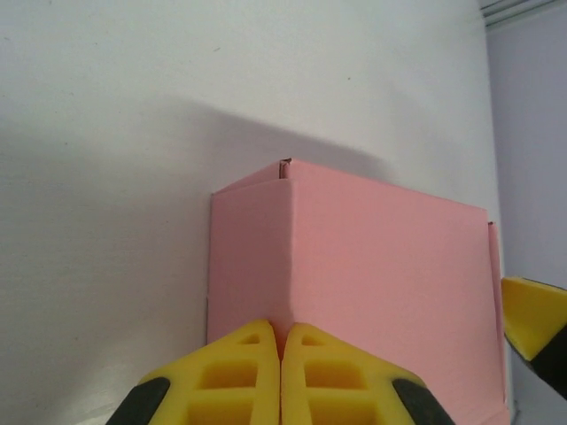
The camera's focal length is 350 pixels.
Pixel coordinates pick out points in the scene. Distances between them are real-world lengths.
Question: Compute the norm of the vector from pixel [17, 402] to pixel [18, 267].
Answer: Around 31 mm.

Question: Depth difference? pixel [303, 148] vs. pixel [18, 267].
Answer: Around 96 mm.

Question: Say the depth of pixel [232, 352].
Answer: Around 73 mm.

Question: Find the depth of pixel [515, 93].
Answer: Around 665 mm.

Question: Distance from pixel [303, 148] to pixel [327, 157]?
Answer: Around 23 mm.

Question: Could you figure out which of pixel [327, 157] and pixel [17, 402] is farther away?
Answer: Pixel [327, 157].

